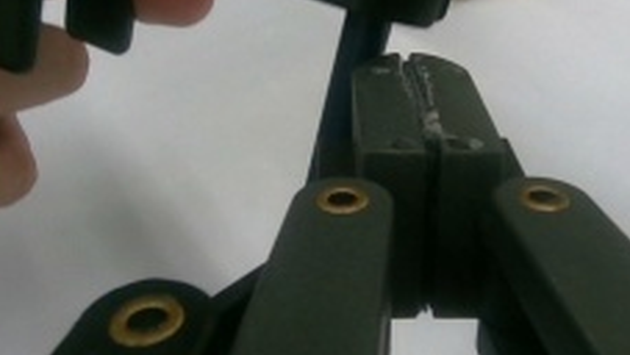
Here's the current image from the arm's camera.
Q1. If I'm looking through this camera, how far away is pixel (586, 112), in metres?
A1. Maybe 0.239 m.

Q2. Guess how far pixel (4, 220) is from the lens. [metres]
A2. 0.250 m or so.

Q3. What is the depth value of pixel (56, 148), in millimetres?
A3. 273 mm.

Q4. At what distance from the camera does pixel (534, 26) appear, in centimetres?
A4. Roughly 28.1 cm.

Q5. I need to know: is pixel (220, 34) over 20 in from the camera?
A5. nope

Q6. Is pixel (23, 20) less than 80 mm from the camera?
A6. nope

